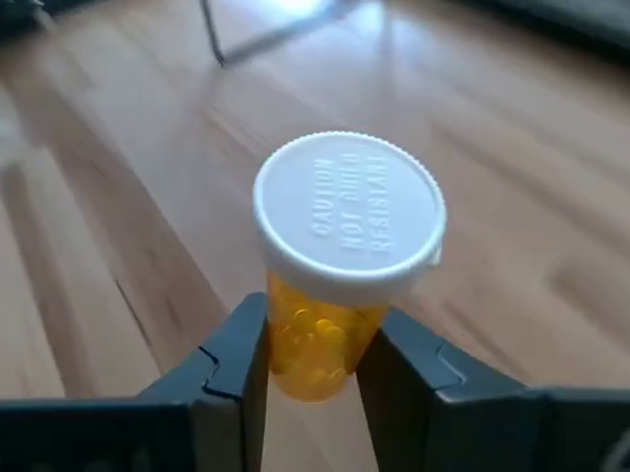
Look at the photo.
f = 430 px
Question: need width of the white cap
Give it in centimetres.
Answer: 2.6

Question: At what distance from the camera does the white cap appear (centimetres)?
Answer: 6.0

